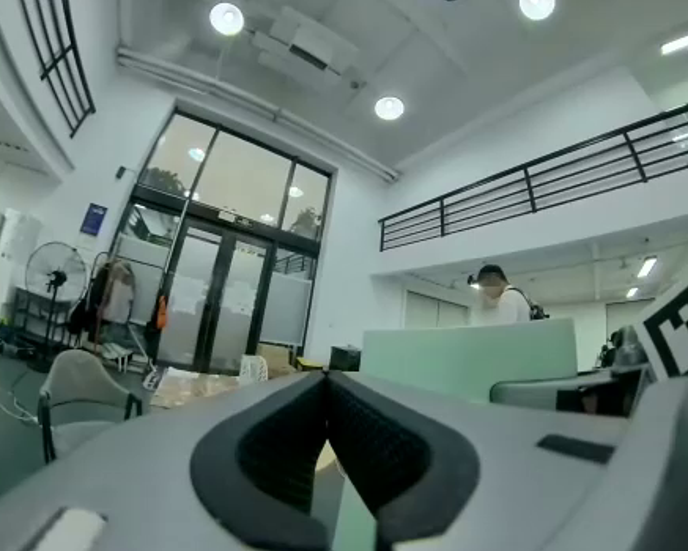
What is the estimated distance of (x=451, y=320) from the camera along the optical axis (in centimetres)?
638.6

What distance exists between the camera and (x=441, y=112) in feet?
12.49

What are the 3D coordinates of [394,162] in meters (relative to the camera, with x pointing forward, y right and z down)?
(4.847, 1.138, -2.442)

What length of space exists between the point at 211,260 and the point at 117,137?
96.88 inches

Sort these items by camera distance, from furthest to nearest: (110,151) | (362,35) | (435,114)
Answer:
1. (435,114)
2. (362,35)
3. (110,151)

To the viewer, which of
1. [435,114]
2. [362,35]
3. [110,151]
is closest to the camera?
[110,151]

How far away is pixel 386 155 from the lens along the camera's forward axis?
196.84 inches

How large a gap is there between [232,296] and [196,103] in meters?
3.38

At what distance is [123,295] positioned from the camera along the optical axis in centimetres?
229.3

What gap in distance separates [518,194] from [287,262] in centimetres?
376.5

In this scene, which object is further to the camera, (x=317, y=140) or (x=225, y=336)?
(x=317, y=140)

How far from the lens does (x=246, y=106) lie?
327.1cm

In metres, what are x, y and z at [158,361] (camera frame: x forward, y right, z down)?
(2.768, -2.633, 1.302)

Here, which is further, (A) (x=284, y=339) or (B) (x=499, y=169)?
(A) (x=284, y=339)

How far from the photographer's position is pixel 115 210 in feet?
7.64

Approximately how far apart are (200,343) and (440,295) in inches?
217.10

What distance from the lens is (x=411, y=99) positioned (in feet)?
12.36

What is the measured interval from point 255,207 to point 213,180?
0.87 metres

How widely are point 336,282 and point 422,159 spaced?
307.9 cm

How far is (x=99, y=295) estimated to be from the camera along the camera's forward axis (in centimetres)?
196.2

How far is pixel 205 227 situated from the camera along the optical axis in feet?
10.82

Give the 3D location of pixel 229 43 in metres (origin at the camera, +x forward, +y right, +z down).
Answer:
(2.334, -1.633, -3.446)

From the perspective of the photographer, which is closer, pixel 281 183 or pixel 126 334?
pixel 126 334
